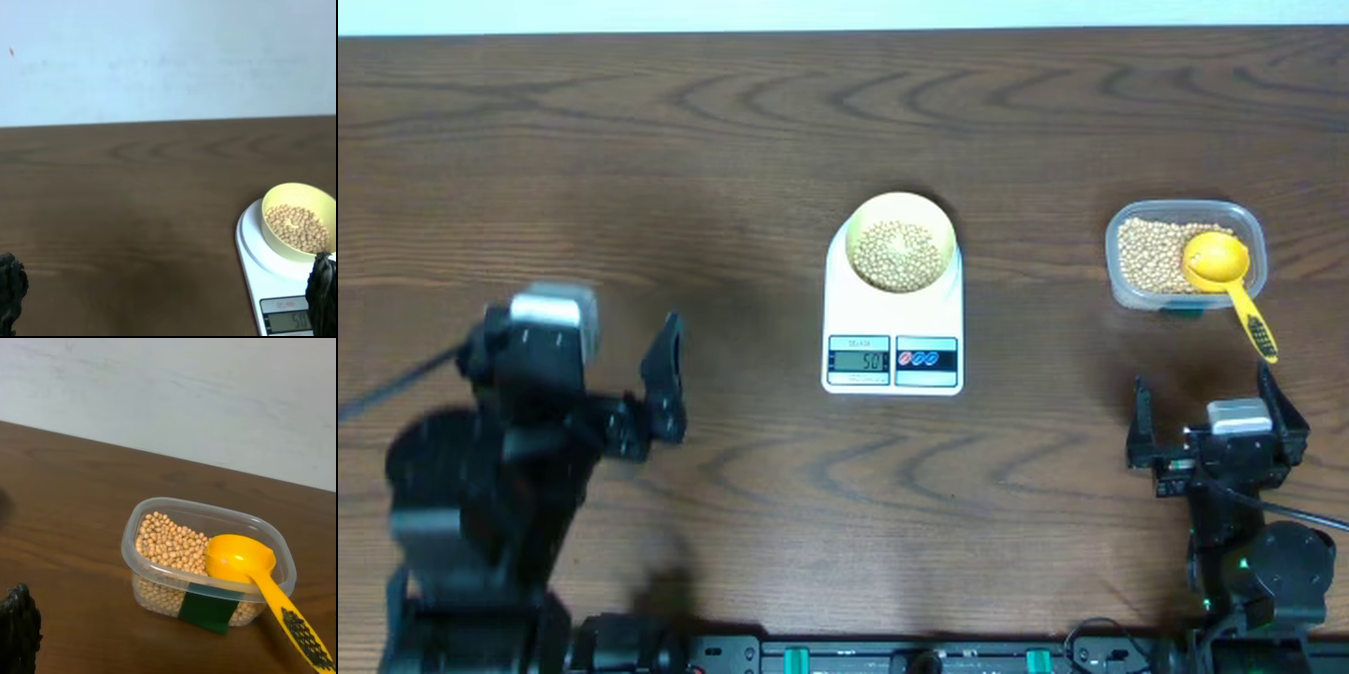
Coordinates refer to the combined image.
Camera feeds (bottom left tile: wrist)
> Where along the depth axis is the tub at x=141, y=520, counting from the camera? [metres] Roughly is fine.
About 0.30 metres
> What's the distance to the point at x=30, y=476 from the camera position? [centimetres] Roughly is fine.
About 45 centimetres
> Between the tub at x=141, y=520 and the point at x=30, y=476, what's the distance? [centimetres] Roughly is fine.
About 24 centimetres
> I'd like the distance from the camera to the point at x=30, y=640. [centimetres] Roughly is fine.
About 10 centimetres
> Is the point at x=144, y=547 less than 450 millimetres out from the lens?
Yes
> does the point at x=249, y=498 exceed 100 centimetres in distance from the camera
No
